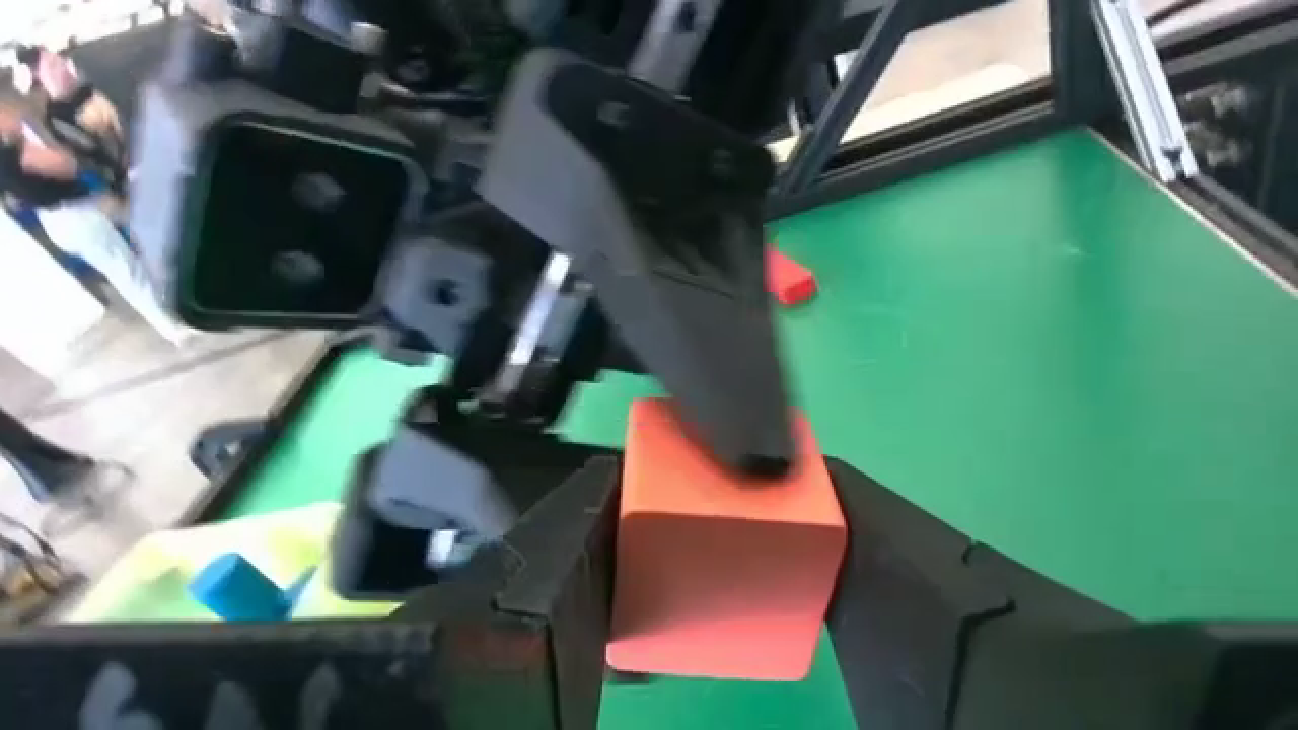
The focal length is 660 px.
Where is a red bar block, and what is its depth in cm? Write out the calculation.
Pixel: (733, 544)
Endpoints: (619, 533), (842, 554)
Span in the image = √((842 - 619)² + (554 - 533)²) = 224 px
Physical span ≈ 2.9 cm
Distance = focal length × physical span / span in the image = 660 × 2.9 / 224 = 8.5 cm
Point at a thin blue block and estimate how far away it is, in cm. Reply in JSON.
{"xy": [232, 587], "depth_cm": 36.0}
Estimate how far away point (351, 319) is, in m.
0.159
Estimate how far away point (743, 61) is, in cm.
14.6
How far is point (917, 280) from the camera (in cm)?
42.7
